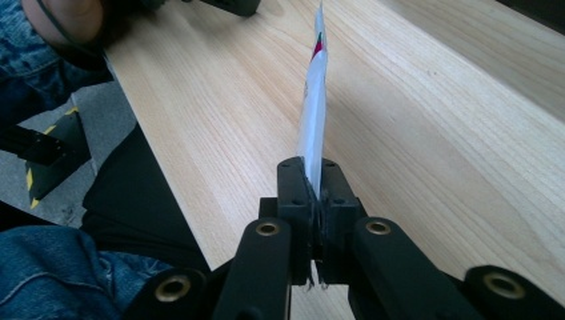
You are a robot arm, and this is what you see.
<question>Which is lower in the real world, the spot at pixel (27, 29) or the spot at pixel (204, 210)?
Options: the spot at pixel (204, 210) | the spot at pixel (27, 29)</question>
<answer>the spot at pixel (204, 210)</answer>
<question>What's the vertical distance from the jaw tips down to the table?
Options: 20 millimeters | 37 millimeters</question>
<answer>37 millimeters</answer>
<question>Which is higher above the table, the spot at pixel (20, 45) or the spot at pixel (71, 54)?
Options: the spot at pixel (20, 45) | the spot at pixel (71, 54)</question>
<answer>the spot at pixel (20, 45)</answer>
